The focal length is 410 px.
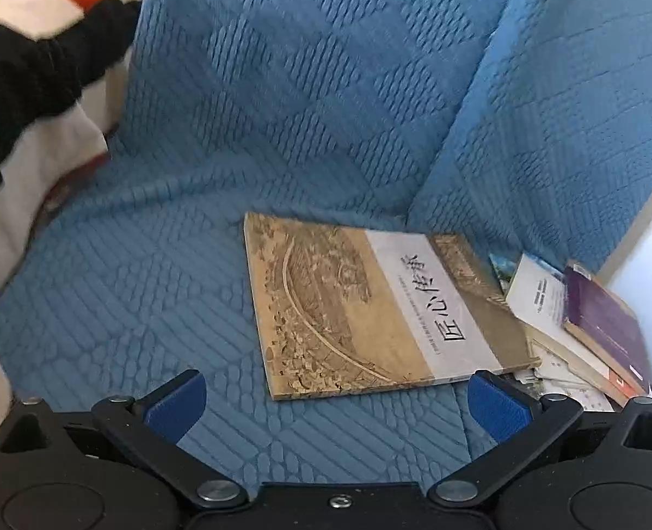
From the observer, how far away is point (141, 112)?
0.377 metres

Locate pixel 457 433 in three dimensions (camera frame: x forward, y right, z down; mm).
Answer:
(270, 97, 125)

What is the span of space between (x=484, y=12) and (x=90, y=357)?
1.497 ft

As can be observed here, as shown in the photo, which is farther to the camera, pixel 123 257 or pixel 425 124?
pixel 425 124

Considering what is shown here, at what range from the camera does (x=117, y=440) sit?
2.81 inches

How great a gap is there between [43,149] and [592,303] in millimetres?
638

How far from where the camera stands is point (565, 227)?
493 millimetres

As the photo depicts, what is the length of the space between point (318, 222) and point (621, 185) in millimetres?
426

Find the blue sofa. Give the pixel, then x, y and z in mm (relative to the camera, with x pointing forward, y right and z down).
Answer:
(320,111), at (412, -7, -164)

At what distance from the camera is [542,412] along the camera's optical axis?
88 mm

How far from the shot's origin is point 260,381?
24.9 centimetres

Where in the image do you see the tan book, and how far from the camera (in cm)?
[369, 307], 32.8 cm

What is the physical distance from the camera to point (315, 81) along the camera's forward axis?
391 millimetres

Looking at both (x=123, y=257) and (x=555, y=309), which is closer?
(x=123, y=257)

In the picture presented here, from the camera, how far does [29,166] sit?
0.244 meters

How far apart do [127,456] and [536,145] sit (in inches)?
18.74

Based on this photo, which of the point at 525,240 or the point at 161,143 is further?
the point at 525,240

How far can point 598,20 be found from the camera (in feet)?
1.010

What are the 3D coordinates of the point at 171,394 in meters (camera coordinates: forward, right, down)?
(0.107, -0.045, 0.037)
